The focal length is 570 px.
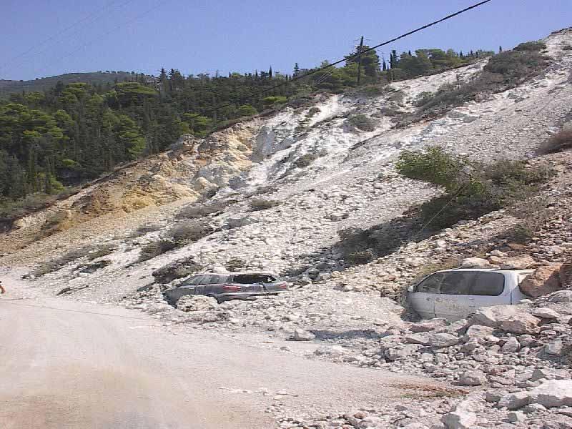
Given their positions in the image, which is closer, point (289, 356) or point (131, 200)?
point (289, 356)

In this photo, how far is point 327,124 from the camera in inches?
1585

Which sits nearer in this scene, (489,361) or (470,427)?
(470,427)

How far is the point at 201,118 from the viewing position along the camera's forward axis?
67.0 metres

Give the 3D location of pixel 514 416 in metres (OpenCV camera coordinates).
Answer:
(2.02, 1.79, 5.06)

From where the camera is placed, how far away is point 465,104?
32.6 meters

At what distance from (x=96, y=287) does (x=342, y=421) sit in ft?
60.2

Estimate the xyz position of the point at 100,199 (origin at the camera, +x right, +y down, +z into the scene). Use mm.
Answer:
(-13118, -1087, 40438)

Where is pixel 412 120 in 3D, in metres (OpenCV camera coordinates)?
(7.85, -5.85, 35.59)

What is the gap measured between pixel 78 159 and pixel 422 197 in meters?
54.4

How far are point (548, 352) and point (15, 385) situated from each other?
6.79m

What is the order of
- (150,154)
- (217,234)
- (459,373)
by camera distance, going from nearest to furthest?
(459,373), (217,234), (150,154)

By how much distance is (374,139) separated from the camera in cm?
3406

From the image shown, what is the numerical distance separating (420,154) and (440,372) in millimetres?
12336

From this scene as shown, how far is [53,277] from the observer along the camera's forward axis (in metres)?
28.0

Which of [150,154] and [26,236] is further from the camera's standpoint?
[150,154]

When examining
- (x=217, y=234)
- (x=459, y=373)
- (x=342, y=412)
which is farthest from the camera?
(x=217, y=234)

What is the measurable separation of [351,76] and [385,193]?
159 ft

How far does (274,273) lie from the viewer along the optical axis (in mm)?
18234

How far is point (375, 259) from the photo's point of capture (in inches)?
663

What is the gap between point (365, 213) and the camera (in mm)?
21781

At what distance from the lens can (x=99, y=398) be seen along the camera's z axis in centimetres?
673

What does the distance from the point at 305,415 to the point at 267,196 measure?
23.5m
